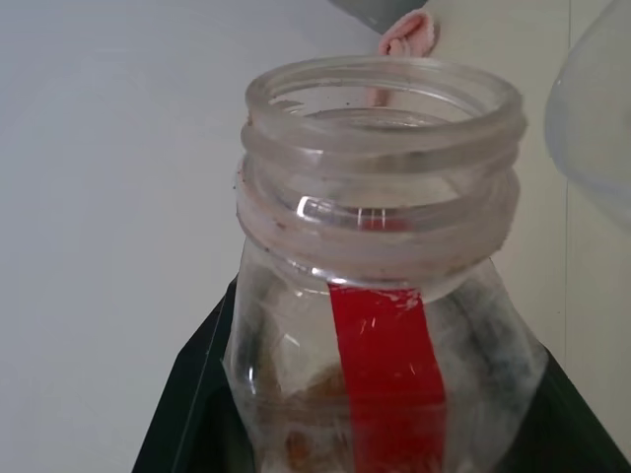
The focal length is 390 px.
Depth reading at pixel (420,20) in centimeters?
About 64.7 cm.
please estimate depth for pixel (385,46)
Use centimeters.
About 66.6 cm.
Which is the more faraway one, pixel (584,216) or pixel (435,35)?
Pixel (435,35).
